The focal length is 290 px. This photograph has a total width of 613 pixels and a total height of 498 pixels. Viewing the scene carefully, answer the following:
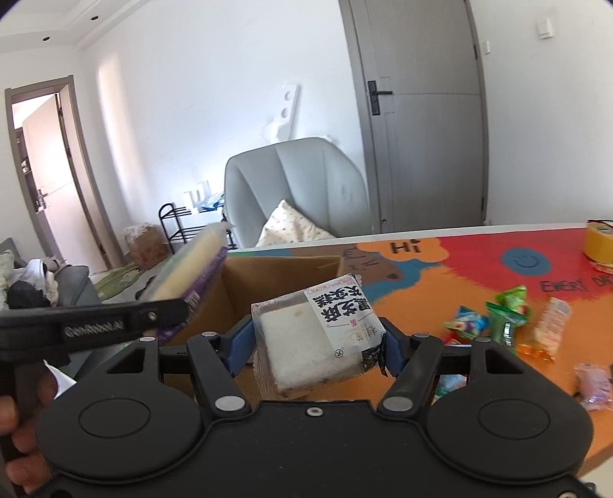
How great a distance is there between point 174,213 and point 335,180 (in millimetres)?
1785

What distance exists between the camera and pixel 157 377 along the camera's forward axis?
0.207 ft

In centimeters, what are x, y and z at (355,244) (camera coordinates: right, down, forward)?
(7.5, -1.6, 53.3)

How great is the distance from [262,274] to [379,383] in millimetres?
178

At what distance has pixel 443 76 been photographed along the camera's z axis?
1.443m

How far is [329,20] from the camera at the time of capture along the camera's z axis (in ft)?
4.522

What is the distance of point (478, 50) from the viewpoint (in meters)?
1.273

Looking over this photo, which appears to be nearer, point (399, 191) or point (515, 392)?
point (515, 392)

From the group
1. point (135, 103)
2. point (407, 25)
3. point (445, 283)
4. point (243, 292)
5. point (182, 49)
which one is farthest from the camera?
point (135, 103)

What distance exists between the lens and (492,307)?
26.6 cm

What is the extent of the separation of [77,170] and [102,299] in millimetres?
1254

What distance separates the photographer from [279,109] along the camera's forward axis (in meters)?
1.728

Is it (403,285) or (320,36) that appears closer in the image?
(403,285)

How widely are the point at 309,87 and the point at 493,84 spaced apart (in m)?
1.181

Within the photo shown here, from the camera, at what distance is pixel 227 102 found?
5.713ft

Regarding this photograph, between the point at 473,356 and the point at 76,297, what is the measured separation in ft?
5.262

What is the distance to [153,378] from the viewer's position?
62 mm

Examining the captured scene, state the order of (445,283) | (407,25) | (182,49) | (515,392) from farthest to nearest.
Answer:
(182,49), (407,25), (445,283), (515,392)

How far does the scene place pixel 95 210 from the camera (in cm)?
212.1

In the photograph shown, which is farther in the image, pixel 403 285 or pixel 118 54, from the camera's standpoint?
pixel 118 54

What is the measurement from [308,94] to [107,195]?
2073mm

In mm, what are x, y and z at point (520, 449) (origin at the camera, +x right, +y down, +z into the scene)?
(39, 38, 34)

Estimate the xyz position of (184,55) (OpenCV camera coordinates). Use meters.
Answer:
(-0.963, -1.458, 1.583)
